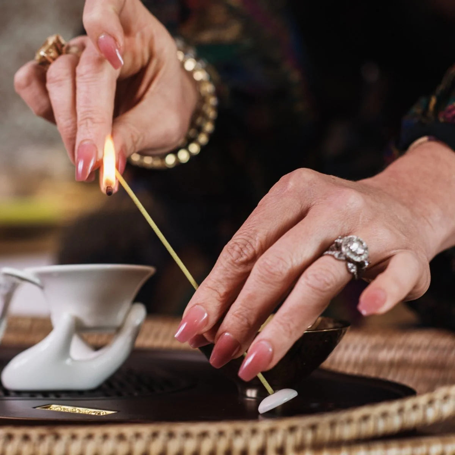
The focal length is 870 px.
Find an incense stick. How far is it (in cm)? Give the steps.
Pixel: (171, 251)
Edges: (115, 171), (271, 393)
Apparent size = √((271 − 115)² + (393 − 171)²) = 271 px
True size ≈ 12.8 cm
Distance = focal length × true size / apparent size = 870 × 12.8 / 271 = 41.1 cm
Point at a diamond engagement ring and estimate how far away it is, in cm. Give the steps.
Pixel: (350, 254)
Edges: (336, 239), (366, 268)
Apparent size = √((366 − 336)² + (268 − 239)²) = 42 px
True size ≈ 1.8 cm
Distance = focal length × true size / apparent size = 870 × 1.8 / 42 = 37.3 cm
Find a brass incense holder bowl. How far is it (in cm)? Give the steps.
Pixel: (292, 360)
Edges: (236, 383), (348, 327)
Apparent size = √((348 − 236)² + (383 − 327)²) = 125 px
True size ≈ 6.0 cm
Distance = focal length × true size / apparent size = 870 × 6.0 / 125 = 41.8 cm
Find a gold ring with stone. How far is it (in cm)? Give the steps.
Pixel: (54, 50)
Edges: (34, 57), (76, 46)
Apparent size = √((76 − 34)² + (57 − 46)²) = 43 px
True size ≈ 2.5 cm
Distance = focal length × true size / apparent size = 870 × 2.5 / 43 = 50.6 cm
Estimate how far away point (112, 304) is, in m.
0.474
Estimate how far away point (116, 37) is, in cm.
44.1
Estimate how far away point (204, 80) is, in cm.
69.4
